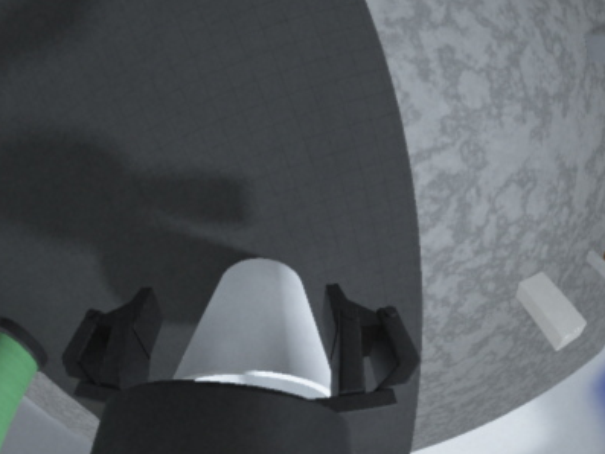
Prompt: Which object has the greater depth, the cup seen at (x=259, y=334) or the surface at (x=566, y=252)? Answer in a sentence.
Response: The surface at (x=566, y=252) is the more distant one.

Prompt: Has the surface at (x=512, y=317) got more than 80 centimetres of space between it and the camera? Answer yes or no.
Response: Yes

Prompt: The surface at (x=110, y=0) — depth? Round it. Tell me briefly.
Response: About 10 centimetres.

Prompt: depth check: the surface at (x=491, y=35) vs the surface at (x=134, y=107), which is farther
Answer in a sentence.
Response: The surface at (x=491, y=35), it's more distant.

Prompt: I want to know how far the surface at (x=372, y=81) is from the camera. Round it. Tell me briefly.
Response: Roughly 14 centimetres.

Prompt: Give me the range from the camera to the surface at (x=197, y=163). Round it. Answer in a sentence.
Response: Its depth is about 15 centimetres.

